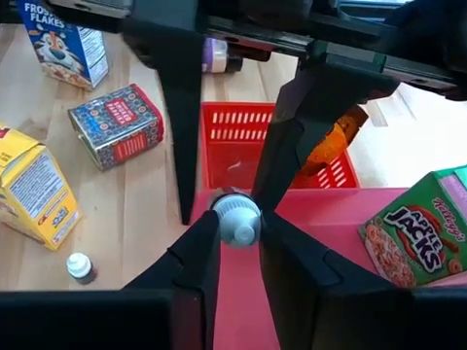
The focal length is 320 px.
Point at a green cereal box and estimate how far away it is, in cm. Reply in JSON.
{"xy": [431, 233], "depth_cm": 25.2}
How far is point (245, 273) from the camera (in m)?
0.306
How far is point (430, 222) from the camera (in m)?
0.252
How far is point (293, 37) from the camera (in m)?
0.125
